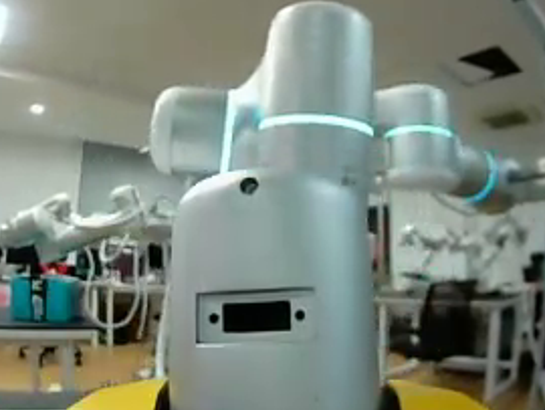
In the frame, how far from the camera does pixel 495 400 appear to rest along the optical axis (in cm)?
247.8

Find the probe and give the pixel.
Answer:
[281, 310]

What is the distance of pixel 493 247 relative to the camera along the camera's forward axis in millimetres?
3062

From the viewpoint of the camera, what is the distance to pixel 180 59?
332.4 cm

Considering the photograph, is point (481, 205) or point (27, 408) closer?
point (27, 408)

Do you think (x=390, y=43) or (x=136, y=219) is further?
(x=390, y=43)

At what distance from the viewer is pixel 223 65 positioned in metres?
3.43

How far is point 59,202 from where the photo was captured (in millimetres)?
2230

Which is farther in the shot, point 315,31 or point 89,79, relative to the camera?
point 89,79

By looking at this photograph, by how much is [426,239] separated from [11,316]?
10.775 ft

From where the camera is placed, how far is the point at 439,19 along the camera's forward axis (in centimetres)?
254.8

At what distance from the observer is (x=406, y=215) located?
210.54 inches

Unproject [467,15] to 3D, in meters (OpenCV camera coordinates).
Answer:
(1.295, -1.273, 2.450)

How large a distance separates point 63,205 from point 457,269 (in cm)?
329.8

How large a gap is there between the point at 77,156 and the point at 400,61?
3916mm

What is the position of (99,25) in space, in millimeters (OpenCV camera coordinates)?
(-1270, -1307, 2754)

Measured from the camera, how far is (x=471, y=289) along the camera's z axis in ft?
9.05

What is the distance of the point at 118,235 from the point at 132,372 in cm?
248.4
